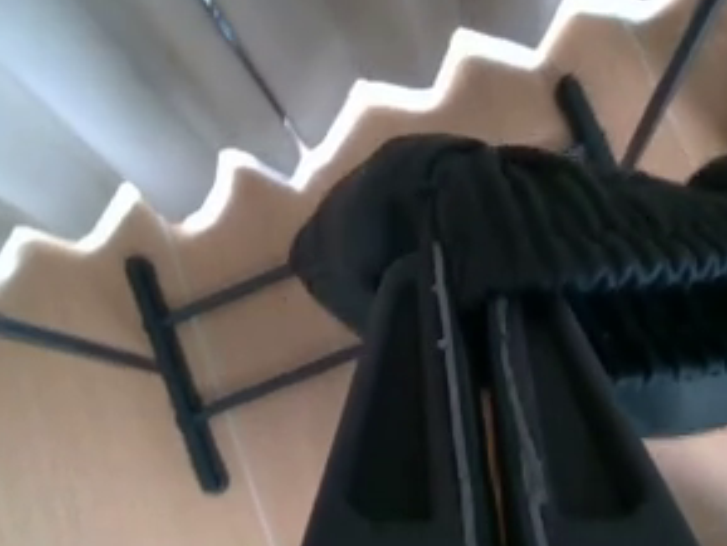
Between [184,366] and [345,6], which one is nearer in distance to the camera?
[345,6]

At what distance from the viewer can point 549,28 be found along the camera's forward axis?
1.213 meters

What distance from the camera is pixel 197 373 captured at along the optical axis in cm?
130.9

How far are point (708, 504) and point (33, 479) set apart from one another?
1039 mm

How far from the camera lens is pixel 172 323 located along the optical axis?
131.7 cm

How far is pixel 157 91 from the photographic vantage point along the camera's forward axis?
40.91 inches

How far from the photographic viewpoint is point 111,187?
4.193 ft

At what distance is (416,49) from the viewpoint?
1175 millimetres

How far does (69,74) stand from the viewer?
0.946m

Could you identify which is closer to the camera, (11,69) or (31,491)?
(11,69)

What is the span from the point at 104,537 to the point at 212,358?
1.061ft

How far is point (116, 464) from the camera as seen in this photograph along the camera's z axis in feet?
4.260

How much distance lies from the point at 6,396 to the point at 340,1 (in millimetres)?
851

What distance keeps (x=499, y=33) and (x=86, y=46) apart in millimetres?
599

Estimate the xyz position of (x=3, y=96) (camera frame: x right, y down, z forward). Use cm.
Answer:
(-40.8, -19.9, 95.5)

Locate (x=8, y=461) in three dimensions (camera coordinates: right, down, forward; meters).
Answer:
(-0.570, 0.305, 1.326)

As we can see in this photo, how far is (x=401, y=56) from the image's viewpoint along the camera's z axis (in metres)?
1.175

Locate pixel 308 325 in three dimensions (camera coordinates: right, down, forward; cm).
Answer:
(-8.6, 8.5, 129.5)

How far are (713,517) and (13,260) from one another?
1188mm

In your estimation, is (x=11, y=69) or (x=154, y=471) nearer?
(x=11, y=69)

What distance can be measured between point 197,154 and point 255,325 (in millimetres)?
281
